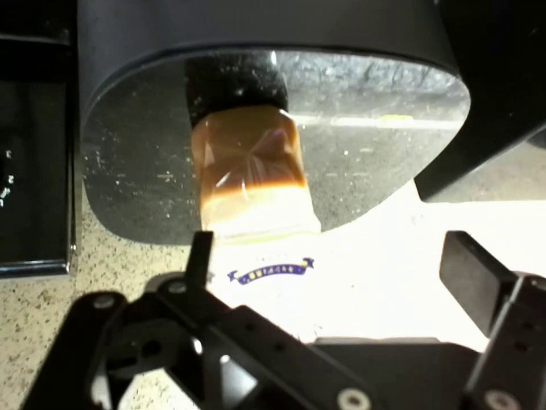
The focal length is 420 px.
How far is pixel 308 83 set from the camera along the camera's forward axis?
221 mm

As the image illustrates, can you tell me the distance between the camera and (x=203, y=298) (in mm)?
111

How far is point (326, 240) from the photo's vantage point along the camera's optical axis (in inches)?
19.53

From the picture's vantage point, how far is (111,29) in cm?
21.4

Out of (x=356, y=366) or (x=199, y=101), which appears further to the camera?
(x=199, y=101)

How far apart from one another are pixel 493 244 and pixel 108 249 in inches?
18.84

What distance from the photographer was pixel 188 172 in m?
0.282

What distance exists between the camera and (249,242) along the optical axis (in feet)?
0.673

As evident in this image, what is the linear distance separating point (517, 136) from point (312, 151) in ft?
0.539

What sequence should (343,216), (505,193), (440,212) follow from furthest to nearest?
(440,212), (505,193), (343,216)

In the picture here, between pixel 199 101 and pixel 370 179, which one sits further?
pixel 370 179

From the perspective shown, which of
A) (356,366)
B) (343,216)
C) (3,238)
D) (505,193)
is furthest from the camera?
(505,193)

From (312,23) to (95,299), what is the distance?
6.49 inches

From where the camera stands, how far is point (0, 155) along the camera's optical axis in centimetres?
28.3

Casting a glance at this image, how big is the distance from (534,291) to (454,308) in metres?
0.437

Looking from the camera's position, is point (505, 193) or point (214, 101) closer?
point (214, 101)

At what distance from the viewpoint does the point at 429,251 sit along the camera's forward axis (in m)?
0.535

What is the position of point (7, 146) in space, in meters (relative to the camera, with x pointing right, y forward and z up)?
(-0.186, 0.285, 0.041)

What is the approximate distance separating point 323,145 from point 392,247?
0.281 meters

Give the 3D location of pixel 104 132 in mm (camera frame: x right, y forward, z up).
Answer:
(-94, 229, 40)

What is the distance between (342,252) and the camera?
19.57 inches

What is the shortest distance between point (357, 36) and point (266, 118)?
0.199ft

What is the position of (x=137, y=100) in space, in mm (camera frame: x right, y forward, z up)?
(-70, 212, 54)
